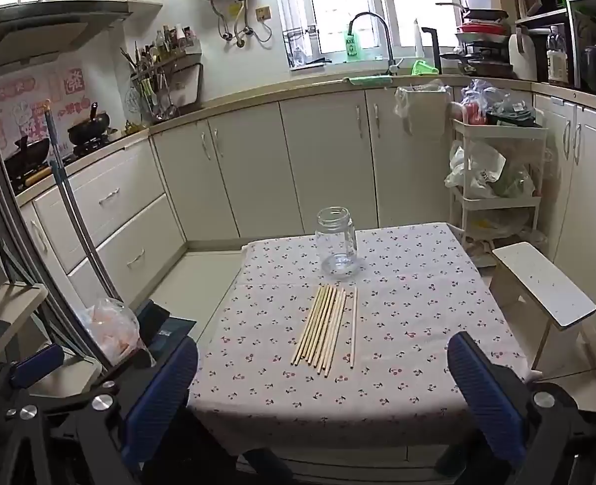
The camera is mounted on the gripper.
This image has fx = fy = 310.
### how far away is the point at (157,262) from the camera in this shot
153 centimeters.

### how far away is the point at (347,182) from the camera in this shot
137 centimeters.

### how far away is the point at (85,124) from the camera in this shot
122 centimeters.

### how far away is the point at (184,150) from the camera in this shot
147 centimeters.

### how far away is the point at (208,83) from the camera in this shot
177 centimeters.

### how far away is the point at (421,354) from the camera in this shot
41 centimeters.

